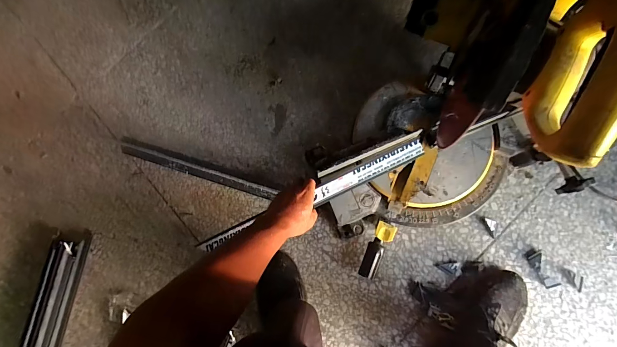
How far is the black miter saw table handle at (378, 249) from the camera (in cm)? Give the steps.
Opposite edges: (388, 223), (364, 277)
Real size ≈ 11.8 cm
Size in the image = sqrt((388 - 364)^2 + (277 - 223)^2) = 59 px
Focal length ≈ 300 px
Distance = focal length * real size / size in the image = 300 * 11.8 / 59 = 60.0 cm
